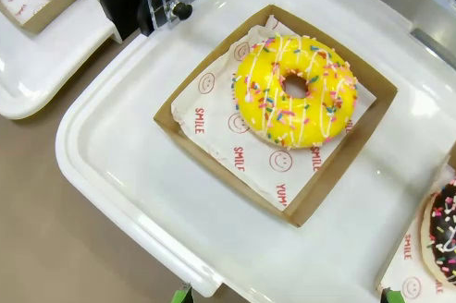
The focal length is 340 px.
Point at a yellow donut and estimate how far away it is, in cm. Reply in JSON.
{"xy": [292, 122], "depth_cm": 23.1}
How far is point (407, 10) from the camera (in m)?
0.27
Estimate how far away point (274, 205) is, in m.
0.25
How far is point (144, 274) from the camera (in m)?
0.24
